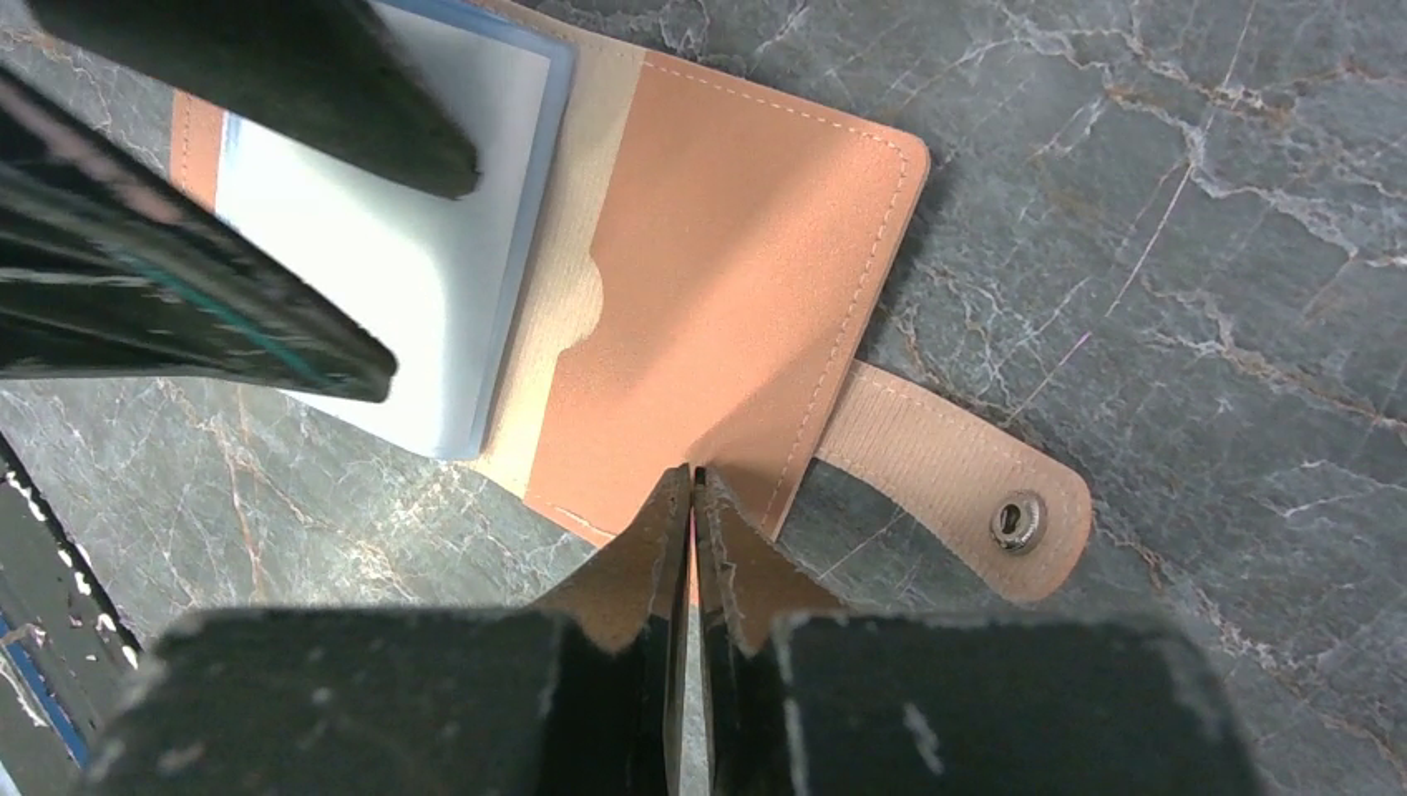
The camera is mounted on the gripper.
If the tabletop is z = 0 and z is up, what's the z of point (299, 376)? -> Roughly 6.2 cm
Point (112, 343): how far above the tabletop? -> Roughly 7.6 cm
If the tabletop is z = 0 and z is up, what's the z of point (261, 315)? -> Roughly 7.2 cm
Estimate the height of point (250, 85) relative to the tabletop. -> Roughly 4.7 cm
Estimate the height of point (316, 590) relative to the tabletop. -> Roughly 0.0 cm
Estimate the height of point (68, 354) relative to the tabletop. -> Roughly 8.0 cm
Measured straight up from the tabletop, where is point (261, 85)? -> Roughly 4.7 cm
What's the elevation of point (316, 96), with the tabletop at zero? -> Roughly 4.3 cm
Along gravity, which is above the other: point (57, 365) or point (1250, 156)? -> Point (57, 365)
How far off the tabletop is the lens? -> Roughly 14.0 cm
